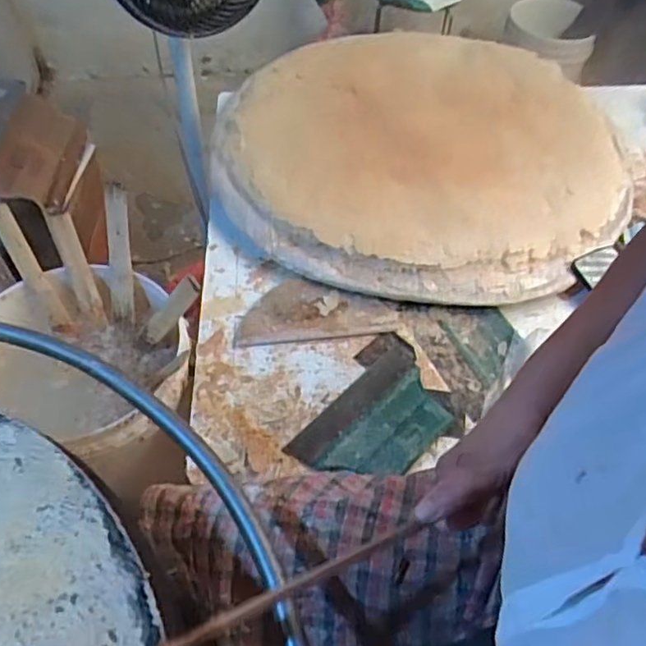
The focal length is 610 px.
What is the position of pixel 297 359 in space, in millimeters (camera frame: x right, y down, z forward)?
(-33, 48, 790)

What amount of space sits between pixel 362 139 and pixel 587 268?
1.312 ft

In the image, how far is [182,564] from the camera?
625 millimetres

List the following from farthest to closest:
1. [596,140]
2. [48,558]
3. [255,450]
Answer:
1. [596,140]
2. [255,450]
3. [48,558]

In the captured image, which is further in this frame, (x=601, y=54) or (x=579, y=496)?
(x=601, y=54)

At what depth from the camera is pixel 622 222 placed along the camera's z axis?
92.0 centimetres

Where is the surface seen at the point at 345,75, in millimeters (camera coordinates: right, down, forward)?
(41, -441, 1085)

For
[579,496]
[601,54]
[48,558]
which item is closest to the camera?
[579,496]

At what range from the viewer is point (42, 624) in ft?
1.367

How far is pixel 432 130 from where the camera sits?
1.019m

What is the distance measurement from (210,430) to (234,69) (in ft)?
6.514

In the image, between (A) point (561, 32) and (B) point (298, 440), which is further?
(A) point (561, 32)

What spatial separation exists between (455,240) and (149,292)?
1.404 ft

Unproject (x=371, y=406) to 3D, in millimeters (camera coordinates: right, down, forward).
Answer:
(58, 101, 737)

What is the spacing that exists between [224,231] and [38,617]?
1.947ft

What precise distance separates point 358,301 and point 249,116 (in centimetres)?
41.1

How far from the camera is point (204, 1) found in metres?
0.953

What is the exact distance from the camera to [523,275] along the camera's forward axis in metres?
0.841

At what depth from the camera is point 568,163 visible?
959 mm

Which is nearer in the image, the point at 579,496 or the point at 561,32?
the point at 579,496

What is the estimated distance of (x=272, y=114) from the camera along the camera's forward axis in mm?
1028

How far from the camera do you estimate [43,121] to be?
132.2 centimetres

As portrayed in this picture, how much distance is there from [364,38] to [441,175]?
0.419 m
